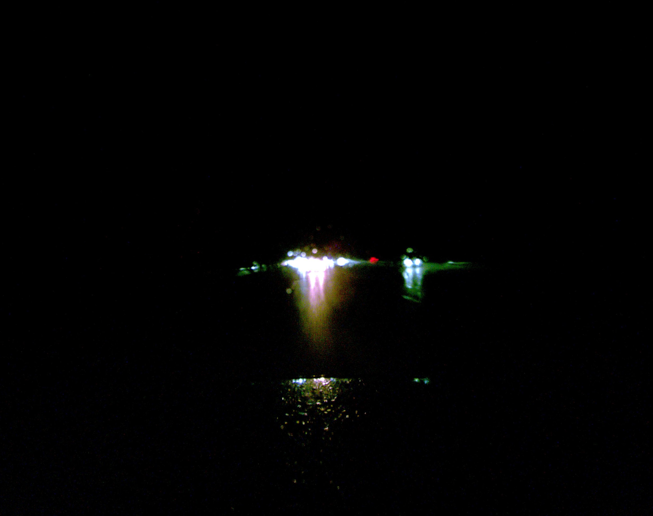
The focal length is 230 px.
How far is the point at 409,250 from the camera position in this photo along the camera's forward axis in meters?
2.93

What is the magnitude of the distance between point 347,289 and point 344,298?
2.52 metres

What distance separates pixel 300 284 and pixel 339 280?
281cm

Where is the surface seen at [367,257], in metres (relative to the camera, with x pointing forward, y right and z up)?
(2.86, 0.49, 0.04)

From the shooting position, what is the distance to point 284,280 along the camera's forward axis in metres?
20.2

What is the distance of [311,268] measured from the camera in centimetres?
3211

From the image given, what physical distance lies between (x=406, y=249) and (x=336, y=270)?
26.3 metres

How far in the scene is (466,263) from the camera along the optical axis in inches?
960

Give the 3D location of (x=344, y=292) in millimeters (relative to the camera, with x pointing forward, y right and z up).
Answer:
(10970, 787, -1542)

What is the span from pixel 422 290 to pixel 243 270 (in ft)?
58.5

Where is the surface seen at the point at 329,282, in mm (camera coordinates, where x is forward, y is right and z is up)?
(15862, 102, -1544)

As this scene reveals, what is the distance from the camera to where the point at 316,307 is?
8.00m

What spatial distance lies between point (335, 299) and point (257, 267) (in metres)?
23.8

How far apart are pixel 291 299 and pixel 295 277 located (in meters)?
12.2

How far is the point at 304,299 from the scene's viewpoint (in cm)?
982

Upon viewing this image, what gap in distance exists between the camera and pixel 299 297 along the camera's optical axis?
34.5 ft

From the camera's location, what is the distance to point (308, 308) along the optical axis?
26.1 feet

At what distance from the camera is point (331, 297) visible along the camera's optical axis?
9931mm
